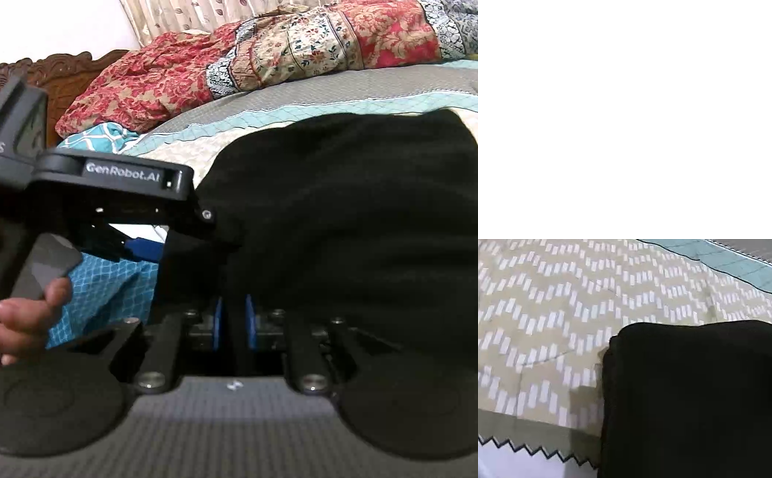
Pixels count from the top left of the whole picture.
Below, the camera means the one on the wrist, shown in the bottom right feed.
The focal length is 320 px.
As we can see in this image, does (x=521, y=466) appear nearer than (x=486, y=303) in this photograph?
Yes

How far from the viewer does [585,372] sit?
210mm

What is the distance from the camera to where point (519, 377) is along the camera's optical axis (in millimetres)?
185

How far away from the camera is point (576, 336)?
0.226 m

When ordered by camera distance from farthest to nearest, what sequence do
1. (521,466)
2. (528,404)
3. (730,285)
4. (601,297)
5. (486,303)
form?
(730,285), (601,297), (486,303), (528,404), (521,466)

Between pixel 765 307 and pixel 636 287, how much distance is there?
0.172 meters

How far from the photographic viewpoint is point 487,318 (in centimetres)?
20.3

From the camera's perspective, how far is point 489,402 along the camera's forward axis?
0.549 ft

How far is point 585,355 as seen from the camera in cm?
22.0

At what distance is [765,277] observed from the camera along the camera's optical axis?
412 millimetres

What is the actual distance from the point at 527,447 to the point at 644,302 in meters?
0.167

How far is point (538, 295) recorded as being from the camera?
23.5 centimetres

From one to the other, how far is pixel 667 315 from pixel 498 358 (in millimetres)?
153

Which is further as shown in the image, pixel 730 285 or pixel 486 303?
pixel 730 285

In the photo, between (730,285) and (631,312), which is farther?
(730,285)

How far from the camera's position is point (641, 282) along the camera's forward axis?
0.298 m

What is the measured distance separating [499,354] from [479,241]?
122 millimetres

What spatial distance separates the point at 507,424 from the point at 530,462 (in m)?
0.025

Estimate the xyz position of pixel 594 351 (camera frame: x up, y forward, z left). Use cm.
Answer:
(0.5, 22.5, 2.1)

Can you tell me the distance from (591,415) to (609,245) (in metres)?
0.199

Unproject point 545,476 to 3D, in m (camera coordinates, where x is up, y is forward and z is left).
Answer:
(-0.059, 0.156, 0.042)

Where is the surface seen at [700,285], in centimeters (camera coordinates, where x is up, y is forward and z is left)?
(8.1, 33.7, -7.8)

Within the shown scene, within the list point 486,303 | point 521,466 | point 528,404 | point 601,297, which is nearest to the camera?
point 521,466
